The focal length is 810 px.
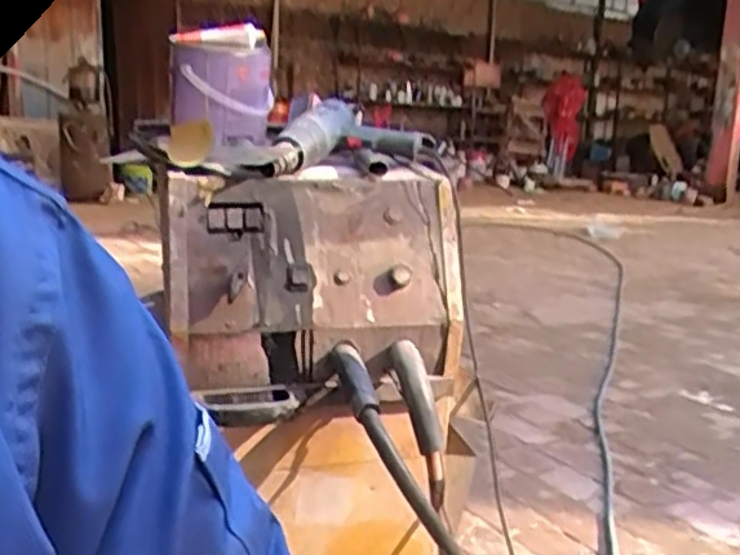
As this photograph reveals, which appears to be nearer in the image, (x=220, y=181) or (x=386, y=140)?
(x=220, y=181)

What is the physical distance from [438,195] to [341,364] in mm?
261

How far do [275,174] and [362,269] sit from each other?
0.17 meters

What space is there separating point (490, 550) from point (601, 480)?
16.06 inches

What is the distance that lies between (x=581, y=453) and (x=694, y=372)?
75.8 centimetres

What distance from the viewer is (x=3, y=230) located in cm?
22.4

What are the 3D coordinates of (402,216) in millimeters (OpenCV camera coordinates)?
(43, -81, 1067)

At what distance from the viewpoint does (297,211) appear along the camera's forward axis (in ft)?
3.36

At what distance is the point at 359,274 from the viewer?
1.03m

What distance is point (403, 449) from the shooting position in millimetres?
1026

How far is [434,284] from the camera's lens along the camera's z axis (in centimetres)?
104.2

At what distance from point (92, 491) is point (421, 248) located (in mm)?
859

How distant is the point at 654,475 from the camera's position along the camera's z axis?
6.156 feet

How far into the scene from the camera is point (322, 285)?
1024 millimetres

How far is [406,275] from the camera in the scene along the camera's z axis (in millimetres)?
1039

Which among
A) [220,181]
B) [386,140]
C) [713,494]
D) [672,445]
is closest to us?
[220,181]

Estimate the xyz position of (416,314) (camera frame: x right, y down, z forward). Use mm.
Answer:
(61, 48, 1055)

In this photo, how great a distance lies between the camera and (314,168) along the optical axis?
111.3 centimetres

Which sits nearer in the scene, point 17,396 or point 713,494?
point 17,396

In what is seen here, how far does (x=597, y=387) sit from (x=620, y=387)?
97mm

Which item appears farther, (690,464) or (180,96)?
(690,464)

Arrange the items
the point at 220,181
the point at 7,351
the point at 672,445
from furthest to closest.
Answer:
the point at 672,445 > the point at 220,181 > the point at 7,351

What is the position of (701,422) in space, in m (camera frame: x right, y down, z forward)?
(0.907, 0.397, 2.186)
